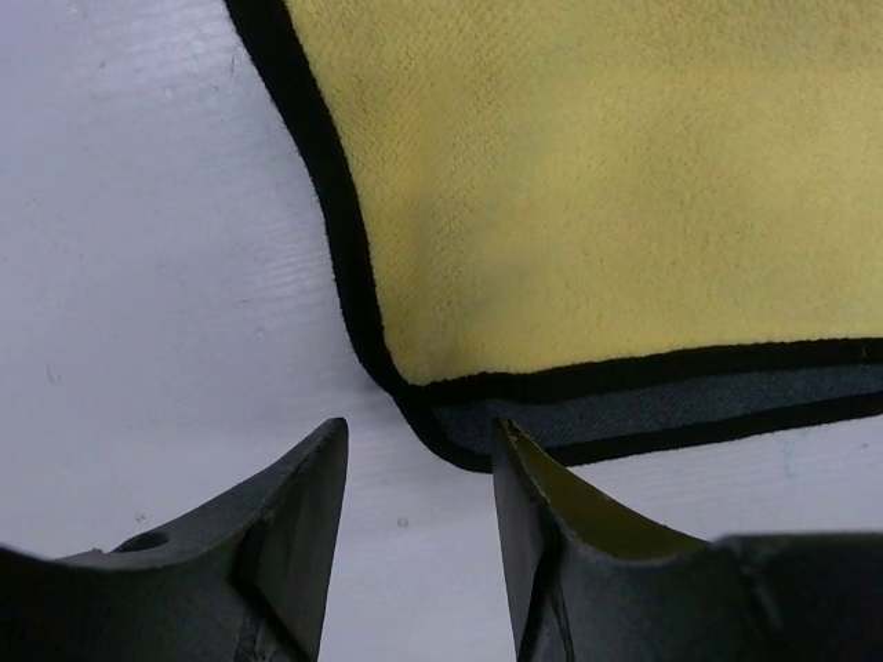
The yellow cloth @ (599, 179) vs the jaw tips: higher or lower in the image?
higher
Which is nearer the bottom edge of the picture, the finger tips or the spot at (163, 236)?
the finger tips
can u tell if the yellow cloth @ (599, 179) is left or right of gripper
right
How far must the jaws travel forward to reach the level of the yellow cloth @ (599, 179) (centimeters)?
3.3
